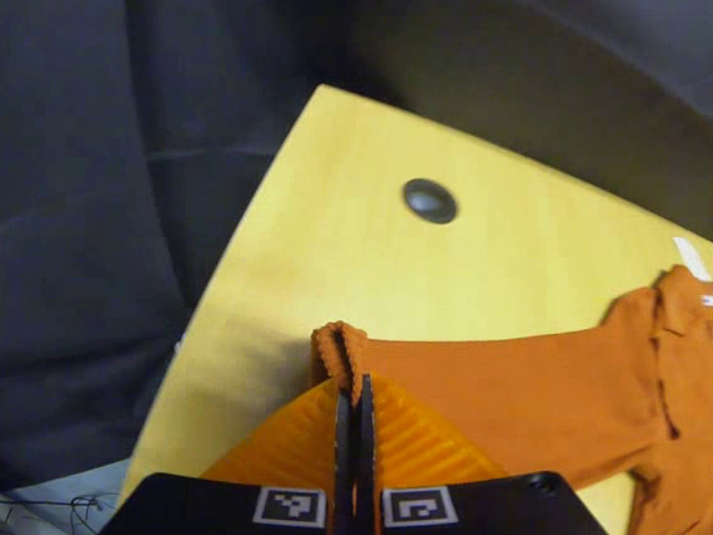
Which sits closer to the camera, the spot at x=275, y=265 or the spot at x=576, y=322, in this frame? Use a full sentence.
Comparing how far the spot at x=275, y=265 and the spot at x=576, y=322 are from the camera, the nearer is the spot at x=275, y=265.

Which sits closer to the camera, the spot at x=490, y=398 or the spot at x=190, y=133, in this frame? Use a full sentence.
Comparing how far the spot at x=490, y=398 and the spot at x=190, y=133 are from the camera, the nearer is the spot at x=490, y=398.

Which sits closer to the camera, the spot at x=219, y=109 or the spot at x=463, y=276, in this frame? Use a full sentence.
Comparing how far the spot at x=219, y=109 and the spot at x=463, y=276 are from the camera, the nearer is the spot at x=463, y=276.

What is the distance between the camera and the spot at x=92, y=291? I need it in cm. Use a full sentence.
Looking through the camera, the spot at x=92, y=291 is about 44.9 cm away.

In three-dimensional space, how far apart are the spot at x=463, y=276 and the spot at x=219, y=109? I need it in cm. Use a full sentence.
The estimated distance from the spot at x=219, y=109 to the spot at x=463, y=276 is 32.6 cm.

